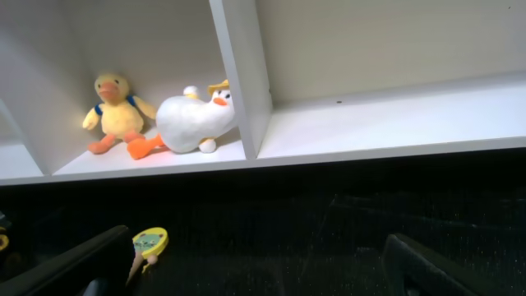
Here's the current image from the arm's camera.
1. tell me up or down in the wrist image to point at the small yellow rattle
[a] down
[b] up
[a]
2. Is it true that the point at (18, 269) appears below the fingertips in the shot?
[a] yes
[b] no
[a]
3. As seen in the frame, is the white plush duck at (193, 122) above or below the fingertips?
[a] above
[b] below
[a]
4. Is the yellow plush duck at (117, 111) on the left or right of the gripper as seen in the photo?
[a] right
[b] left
[b]
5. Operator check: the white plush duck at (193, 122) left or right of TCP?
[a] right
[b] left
[b]
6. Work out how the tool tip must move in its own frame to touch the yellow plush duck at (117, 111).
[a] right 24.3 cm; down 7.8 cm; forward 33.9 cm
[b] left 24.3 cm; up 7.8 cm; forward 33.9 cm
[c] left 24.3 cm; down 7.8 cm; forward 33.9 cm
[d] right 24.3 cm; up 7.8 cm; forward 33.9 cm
[c]
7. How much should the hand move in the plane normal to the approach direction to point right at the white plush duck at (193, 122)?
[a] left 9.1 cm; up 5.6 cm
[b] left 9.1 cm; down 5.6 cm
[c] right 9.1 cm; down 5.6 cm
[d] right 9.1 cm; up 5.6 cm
[b]
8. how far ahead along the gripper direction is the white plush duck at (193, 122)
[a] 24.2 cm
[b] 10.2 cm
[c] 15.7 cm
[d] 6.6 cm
[a]
